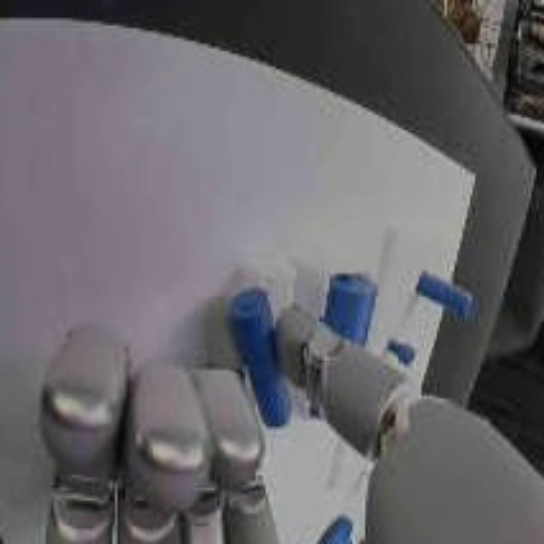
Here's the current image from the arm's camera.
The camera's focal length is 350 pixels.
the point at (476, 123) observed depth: 29.6 centimeters
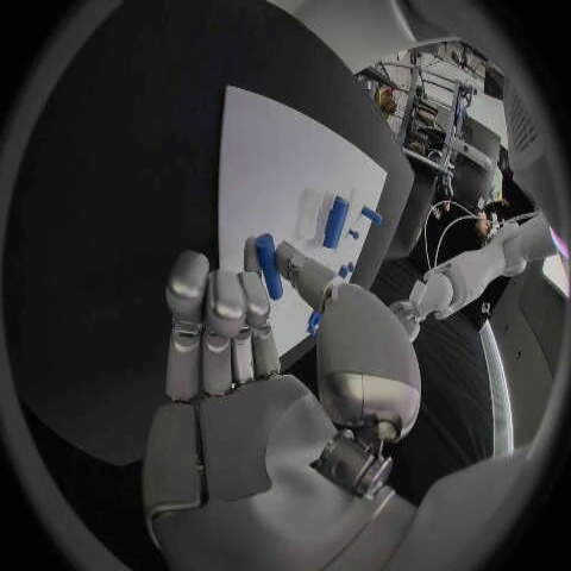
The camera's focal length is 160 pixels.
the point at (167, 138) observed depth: 8.2 centimeters
